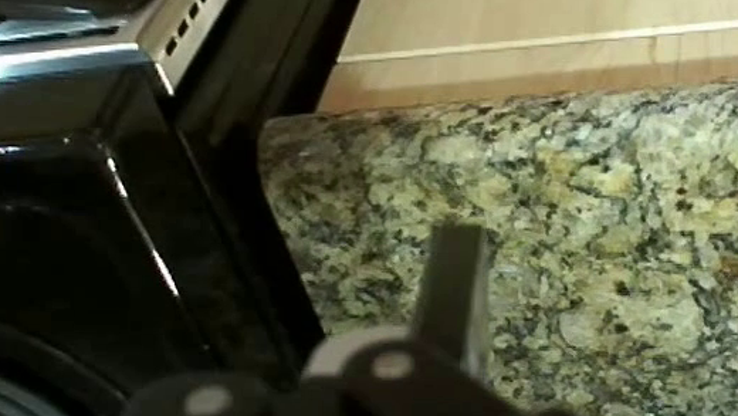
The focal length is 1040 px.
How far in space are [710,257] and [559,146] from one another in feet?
0.280

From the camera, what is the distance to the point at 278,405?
12.0cm

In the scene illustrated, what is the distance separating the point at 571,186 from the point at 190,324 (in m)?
0.160

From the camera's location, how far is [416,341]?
122mm

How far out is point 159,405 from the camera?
113 mm

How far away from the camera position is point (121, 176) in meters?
0.398

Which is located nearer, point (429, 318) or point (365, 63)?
point (429, 318)

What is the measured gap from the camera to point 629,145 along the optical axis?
1.334 feet

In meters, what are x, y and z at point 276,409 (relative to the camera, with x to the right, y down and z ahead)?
(-0.010, 0.022, 0.119)

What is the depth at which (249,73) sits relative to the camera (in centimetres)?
47.8

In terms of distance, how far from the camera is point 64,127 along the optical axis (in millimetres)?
392

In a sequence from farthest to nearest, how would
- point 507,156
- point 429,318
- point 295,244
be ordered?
1. point 295,244
2. point 507,156
3. point 429,318

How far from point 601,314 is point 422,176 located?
4.20 inches

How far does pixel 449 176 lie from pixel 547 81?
7.9cm

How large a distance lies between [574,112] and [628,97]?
2.2cm

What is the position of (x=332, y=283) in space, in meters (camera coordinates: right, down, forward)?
(-0.015, 0.034, 0.484)

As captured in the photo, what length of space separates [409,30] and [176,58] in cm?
15.3

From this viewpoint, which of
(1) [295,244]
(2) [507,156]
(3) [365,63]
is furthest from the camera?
(3) [365,63]

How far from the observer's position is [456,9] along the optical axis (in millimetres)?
549

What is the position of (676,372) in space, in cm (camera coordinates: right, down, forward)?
(14.5, 7.9, 48.0)

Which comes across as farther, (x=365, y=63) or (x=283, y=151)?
(x=365, y=63)

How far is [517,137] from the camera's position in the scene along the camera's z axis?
41.6 centimetres

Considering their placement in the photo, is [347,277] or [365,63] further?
[365,63]
